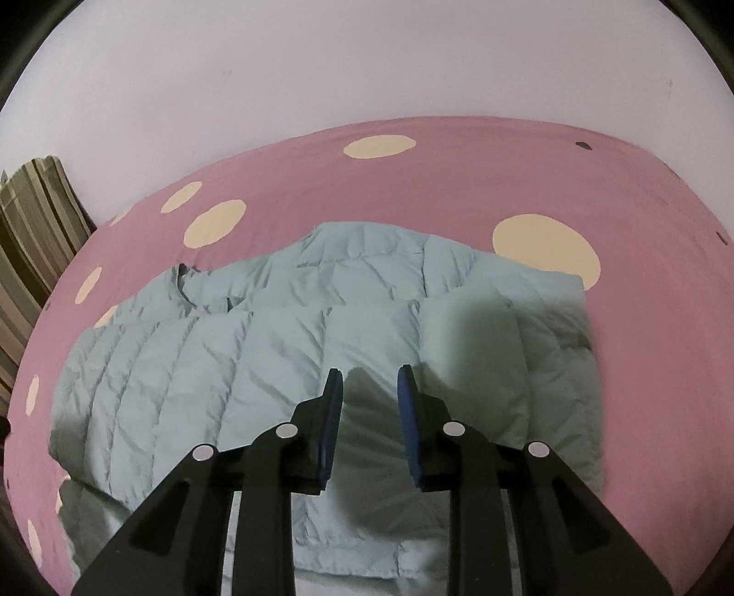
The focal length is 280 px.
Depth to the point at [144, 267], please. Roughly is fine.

The point at [144, 267] lies at roughly 0.32 m from the camera.

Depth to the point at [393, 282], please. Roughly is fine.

The point at [393, 282] lies at roughly 0.19 m from the camera.

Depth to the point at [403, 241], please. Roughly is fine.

The point at [403, 241] lies at roughly 0.21 m from the camera.

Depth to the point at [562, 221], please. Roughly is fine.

The point at [562, 221] lies at roughly 0.24 m from the camera.

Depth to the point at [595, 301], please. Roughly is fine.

The point at [595, 301] lies at roughly 0.18 m from the camera.

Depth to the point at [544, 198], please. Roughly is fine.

The point at [544, 198] lies at roughly 0.26 m from the camera.

